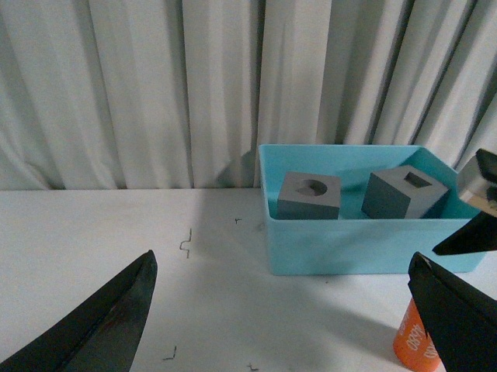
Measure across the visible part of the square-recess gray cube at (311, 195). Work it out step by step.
Physical span ~ 8.6 cm
Opposite edges: (279, 195), (339, 195)
Span in pixels = 339 - 279 = 60 px
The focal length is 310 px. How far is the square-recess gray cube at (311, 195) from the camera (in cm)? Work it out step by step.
Depth = focal length * physical span / span in pixels = 310 * 8.6 / 60 = 44.4 cm
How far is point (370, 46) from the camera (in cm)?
49.3
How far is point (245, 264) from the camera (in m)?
0.457
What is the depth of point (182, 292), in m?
0.411
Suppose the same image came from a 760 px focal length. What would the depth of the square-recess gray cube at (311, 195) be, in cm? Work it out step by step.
Depth = focal length * physical span / span in pixels = 760 * 8.6 / 60 = 108.9 cm
